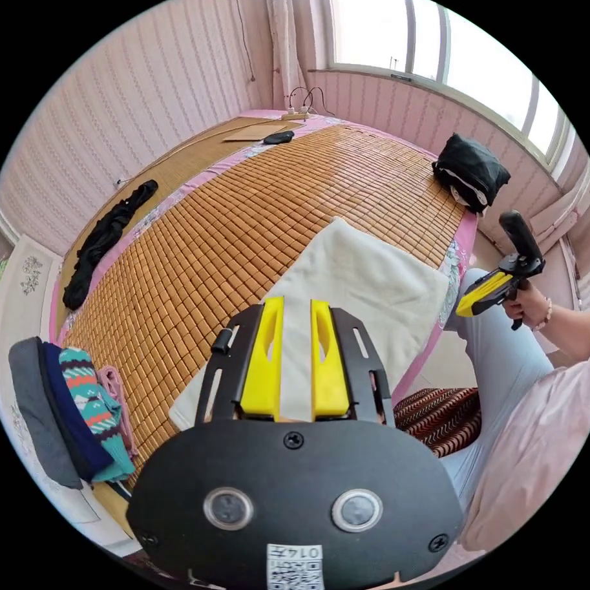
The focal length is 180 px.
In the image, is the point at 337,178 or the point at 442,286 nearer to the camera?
the point at 442,286

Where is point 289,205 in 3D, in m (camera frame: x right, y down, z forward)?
(-0.018, -0.257, 0.491)

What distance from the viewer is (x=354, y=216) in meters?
0.451

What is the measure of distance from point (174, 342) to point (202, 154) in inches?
41.17

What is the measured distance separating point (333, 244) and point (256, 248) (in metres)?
0.186

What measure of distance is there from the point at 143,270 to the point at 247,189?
0.434 m

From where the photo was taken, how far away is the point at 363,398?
6.2 cm

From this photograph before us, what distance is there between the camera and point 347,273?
356mm

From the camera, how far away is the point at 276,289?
360 mm

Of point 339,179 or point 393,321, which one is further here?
point 339,179

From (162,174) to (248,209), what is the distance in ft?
2.803

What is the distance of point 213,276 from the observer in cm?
41.5

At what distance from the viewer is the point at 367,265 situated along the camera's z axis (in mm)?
358

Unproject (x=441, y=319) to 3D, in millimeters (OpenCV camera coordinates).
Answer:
(335, 55, 334)

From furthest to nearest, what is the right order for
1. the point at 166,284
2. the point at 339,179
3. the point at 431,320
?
the point at 339,179
the point at 166,284
the point at 431,320

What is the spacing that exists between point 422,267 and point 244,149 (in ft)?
3.048

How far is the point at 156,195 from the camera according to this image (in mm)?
665

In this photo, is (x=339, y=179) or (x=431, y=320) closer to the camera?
(x=431, y=320)

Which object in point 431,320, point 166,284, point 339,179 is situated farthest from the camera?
point 339,179

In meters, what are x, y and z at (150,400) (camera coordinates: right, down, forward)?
(-0.334, 0.241, 0.297)

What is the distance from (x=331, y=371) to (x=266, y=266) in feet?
1.196

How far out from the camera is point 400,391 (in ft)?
0.949

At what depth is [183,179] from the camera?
67.4cm
